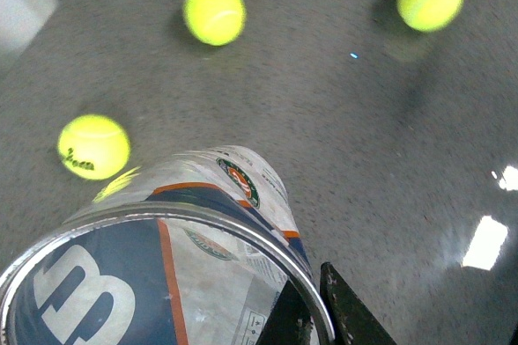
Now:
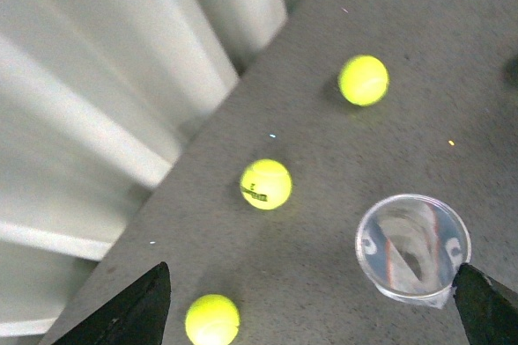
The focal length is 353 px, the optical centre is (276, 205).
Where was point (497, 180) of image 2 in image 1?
[362, 135]
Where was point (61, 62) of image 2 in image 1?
out of view
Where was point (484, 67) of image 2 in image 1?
[351, 4]
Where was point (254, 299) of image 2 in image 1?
hidden
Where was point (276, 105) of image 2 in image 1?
[110, 41]
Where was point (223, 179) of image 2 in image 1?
[44, 140]
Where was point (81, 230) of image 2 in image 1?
out of view
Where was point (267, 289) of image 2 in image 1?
hidden
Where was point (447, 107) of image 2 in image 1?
[312, 51]
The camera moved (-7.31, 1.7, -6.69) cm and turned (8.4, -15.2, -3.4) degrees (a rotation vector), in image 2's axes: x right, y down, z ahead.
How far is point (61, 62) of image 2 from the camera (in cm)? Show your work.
Same point in image 1: out of view, so can't triangulate
Depth by eye: about 35.5 cm
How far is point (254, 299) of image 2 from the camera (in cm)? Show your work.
Same point in image 1: hidden, so can't triangulate
Depth by eye: about 47.5 cm
